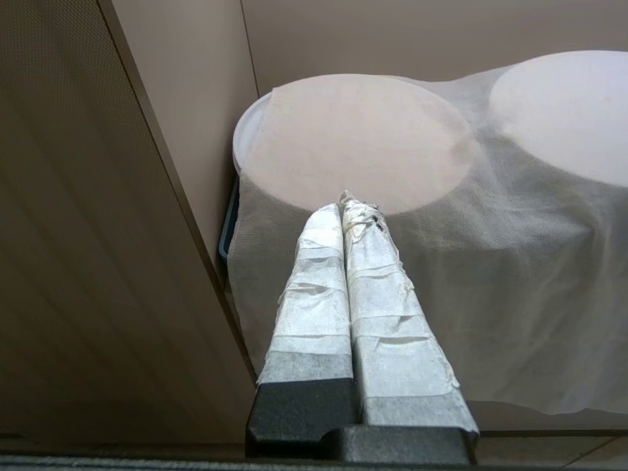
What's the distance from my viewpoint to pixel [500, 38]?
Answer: 22.8 inches
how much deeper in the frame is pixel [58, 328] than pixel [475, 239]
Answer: 6.9 inches
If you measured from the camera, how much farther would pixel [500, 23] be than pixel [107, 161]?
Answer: 8.7 inches
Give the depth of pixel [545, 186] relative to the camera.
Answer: 15.2 inches
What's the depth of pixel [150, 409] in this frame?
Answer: 28.1 inches
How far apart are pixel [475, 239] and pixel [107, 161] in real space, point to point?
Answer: 12.6 inches
